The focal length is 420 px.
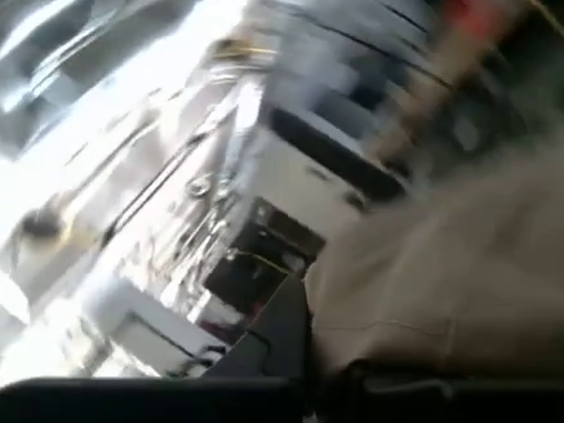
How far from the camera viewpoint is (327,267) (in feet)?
0.331

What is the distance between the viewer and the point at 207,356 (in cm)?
291.6

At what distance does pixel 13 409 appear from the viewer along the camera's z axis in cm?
3.4

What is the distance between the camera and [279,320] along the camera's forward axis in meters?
0.075

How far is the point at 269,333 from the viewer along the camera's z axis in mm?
70

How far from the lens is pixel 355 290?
0.088 meters

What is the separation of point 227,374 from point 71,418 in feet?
0.083

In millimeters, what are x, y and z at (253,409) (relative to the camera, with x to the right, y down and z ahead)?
(-2, 17, 35)

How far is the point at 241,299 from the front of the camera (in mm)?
2655

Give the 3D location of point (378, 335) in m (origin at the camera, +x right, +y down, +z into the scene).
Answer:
(0.016, 0.021, 0.070)

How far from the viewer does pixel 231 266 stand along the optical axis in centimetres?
267.1

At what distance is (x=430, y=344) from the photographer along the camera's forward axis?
68 millimetres

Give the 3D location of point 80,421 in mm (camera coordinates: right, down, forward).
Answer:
(-17, 18, 34)
